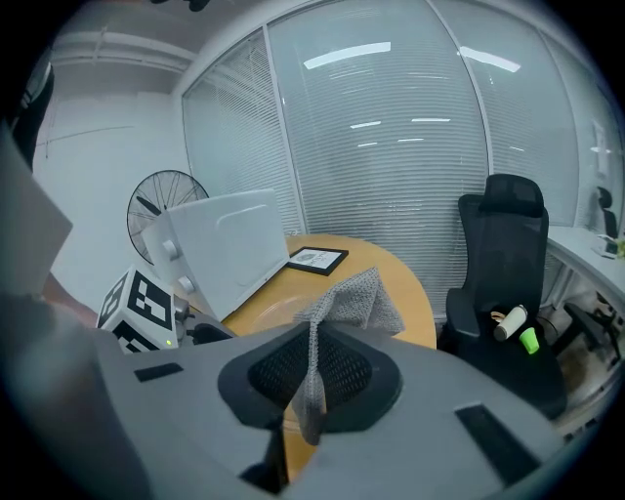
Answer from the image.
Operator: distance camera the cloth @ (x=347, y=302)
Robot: 0.108 meters.
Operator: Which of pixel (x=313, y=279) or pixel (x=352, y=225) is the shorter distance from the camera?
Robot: Pixel (x=313, y=279).
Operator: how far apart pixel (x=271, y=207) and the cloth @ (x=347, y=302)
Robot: 0.374 meters.
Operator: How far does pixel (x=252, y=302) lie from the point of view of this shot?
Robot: 0.345 meters.
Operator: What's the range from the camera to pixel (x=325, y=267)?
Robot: 0.432 meters.
